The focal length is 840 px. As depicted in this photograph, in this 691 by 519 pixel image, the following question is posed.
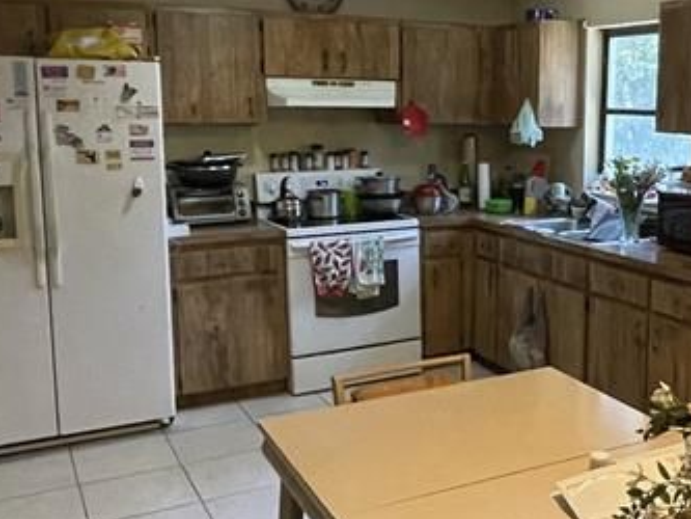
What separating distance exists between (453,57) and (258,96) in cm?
120

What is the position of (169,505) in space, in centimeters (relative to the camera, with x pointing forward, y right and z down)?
(353, -64, 95)

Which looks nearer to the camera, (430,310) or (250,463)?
(250,463)

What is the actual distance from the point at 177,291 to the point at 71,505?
117 centimetres

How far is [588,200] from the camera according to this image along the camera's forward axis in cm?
453

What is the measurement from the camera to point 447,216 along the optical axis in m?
4.90

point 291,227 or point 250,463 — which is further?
point 291,227

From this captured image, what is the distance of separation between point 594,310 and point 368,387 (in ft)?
5.80

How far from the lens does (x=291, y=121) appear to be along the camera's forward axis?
200 inches

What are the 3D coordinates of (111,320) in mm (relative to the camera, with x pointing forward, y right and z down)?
(4140, -1007, 270)

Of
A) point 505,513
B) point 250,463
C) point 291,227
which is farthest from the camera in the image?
point 291,227

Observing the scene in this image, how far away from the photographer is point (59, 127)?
3.90 m

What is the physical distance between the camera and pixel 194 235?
449 centimetres

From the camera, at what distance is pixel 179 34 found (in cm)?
461

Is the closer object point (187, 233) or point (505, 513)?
point (505, 513)

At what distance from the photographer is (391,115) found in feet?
17.2

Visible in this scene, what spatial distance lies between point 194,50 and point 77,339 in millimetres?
1602

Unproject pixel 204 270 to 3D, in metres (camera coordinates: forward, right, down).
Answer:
(4.47, -0.65, 0.05)

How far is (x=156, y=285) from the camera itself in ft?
13.7

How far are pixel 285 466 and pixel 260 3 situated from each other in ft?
11.5

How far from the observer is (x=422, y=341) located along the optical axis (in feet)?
16.0

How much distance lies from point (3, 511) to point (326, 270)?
5.77 ft

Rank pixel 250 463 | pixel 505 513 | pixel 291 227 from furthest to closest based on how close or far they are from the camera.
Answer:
pixel 291 227, pixel 250 463, pixel 505 513
